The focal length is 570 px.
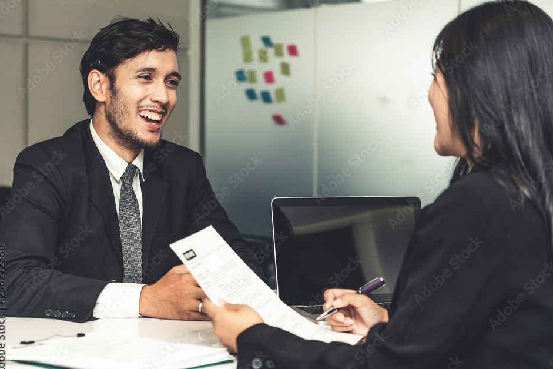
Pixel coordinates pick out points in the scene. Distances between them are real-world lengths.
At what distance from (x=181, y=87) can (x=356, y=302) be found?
2915 mm

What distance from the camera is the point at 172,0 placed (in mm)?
3741

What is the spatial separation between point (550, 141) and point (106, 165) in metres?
1.27

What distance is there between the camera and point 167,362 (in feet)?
3.16

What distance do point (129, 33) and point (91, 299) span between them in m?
0.91

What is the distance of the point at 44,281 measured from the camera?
1354mm

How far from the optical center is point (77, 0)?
3281mm

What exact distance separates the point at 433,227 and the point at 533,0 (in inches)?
101

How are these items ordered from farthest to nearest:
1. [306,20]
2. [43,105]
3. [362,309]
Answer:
[306,20], [43,105], [362,309]

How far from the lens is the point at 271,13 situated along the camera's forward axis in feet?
12.9

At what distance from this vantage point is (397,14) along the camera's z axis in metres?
3.35

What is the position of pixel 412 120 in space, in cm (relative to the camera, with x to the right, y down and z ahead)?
(80, -38, 333)

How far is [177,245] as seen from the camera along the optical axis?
3.54 feet

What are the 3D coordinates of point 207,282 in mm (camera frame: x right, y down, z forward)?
(-133, 190, 1094)

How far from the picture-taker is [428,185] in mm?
3287

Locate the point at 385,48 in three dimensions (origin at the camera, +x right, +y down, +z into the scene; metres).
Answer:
(0.65, -0.82, 3.41)

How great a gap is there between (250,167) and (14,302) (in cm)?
281

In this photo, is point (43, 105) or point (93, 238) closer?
point (93, 238)

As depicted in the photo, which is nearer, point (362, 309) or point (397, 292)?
point (397, 292)

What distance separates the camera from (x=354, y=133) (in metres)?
3.59

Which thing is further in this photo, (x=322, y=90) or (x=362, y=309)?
(x=322, y=90)

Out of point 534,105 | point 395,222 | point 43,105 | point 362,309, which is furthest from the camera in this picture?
point 43,105

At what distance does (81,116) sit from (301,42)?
149cm
